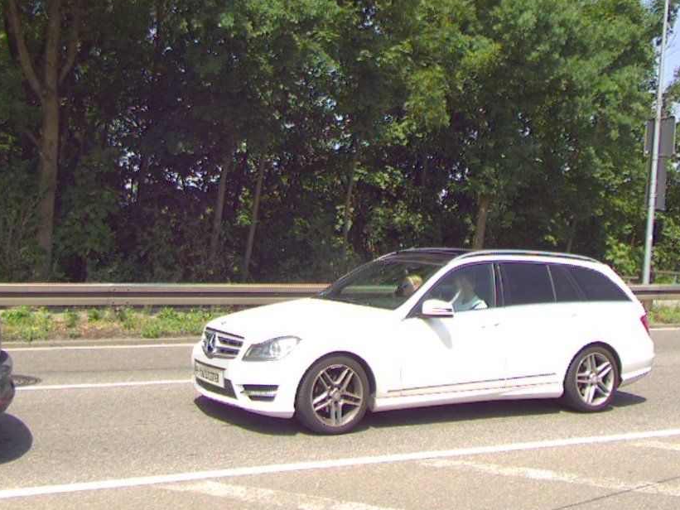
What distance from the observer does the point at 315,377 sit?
6461mm

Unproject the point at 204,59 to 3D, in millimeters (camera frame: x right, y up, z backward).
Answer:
(-2167, 2995, -12724)

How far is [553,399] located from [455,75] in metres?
10.7

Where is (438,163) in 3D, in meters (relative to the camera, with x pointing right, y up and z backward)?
(2.75, 2.53, -23.92)

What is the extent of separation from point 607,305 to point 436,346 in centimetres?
207

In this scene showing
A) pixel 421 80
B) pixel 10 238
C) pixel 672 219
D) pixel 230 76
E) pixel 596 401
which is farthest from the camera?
pixel 672 219

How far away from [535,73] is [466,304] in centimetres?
1324

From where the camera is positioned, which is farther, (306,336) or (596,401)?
(596,401)

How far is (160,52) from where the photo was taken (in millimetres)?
15392

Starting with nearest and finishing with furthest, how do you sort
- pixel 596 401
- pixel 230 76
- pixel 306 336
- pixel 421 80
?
pixel 306 336, pixel 596 401, pixel 230 76, pixel 421 80

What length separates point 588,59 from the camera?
18.4 metres

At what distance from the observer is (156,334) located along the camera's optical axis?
1184 centimetres

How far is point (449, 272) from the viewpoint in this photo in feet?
24.5

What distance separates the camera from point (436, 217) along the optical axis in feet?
76.3

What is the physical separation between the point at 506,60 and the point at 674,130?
28.1ft

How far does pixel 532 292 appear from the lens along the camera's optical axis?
7.79 m

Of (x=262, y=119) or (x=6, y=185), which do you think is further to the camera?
(x=262, y=119)

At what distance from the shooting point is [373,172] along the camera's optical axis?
74.5 feet

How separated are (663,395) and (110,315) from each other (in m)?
7.50

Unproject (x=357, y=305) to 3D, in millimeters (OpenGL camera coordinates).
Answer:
(125, -390, -6763)

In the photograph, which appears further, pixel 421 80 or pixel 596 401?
pixel 421 80

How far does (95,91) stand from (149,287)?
8565 mm

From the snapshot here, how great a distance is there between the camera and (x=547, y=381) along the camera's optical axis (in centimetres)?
766
